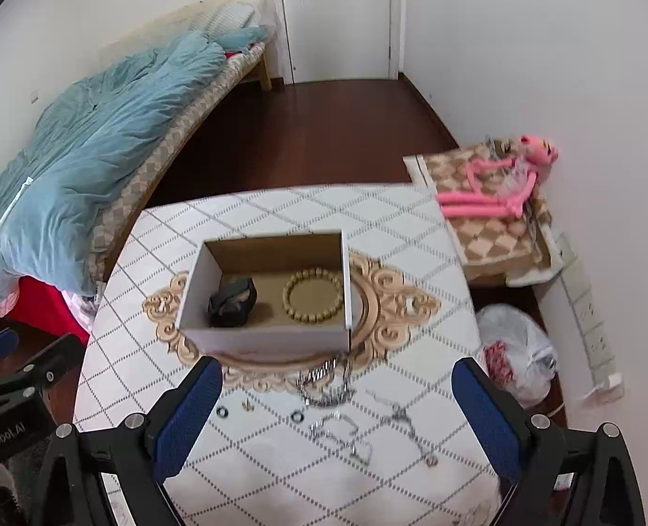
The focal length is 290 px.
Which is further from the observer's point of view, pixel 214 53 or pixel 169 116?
pixel 214 53

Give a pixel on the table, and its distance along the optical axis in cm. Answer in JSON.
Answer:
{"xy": [292, 490], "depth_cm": 22.5}

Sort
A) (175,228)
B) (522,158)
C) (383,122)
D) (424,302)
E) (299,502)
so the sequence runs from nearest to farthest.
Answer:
(299,502) → (424,302) → (175,228) → (522,158) → (383,122)

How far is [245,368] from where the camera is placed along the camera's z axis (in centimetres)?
31.1

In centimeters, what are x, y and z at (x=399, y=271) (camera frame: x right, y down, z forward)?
(10.0, 1.1, 37.3)

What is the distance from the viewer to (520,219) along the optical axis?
0.70 m

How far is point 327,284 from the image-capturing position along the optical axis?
367mm

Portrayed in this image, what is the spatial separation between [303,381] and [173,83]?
1.02m

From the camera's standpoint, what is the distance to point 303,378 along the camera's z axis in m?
0.30

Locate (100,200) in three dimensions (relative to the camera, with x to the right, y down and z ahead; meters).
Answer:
(-0.493, -0.144, 0.484)

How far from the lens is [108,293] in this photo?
39.4 cm

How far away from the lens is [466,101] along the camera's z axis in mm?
1020

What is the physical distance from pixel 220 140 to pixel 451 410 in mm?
1750

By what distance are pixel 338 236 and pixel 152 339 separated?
28.9 cm

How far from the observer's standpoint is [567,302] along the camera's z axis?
54.8 centimetres

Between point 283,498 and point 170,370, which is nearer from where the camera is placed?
point 283,498

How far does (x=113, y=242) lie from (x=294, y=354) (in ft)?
1.78

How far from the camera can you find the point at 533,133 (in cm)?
62.2
